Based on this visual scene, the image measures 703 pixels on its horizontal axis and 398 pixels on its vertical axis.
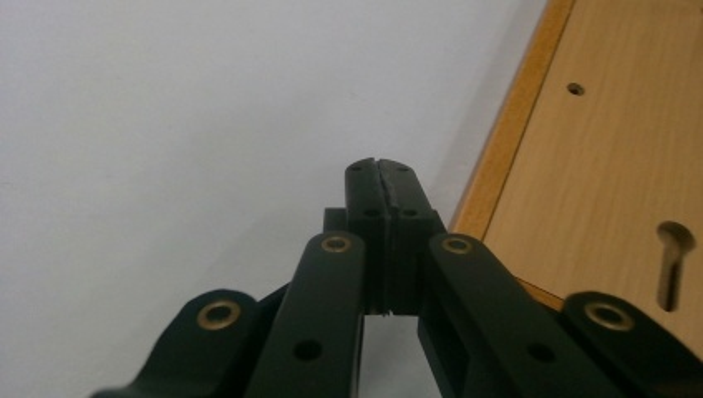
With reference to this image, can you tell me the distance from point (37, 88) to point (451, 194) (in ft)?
0.618

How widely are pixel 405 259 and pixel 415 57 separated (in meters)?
0.116

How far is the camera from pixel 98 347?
4.48 inches

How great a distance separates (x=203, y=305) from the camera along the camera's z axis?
0.205 feet

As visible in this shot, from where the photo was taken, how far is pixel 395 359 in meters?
0.112

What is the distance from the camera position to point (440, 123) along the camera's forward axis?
15.1 cm

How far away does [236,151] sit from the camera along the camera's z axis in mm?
146

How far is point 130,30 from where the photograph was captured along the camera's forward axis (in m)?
0.178

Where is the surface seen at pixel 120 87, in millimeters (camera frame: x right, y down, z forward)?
(-105, -51, 162)

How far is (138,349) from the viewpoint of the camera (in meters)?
0.114

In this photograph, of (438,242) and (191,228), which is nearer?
(438,242)

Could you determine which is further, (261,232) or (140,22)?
(140,22)

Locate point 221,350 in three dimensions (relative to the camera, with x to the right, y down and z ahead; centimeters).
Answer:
(-2.0, 2.3, 5.4)

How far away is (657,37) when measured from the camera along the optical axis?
168mm

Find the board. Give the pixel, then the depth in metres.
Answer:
[599,166], 0.127 metres

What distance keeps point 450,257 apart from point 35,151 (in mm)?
170

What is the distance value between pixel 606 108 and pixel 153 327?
0.613 ft

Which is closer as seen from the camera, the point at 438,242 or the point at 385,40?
the point at 438,242
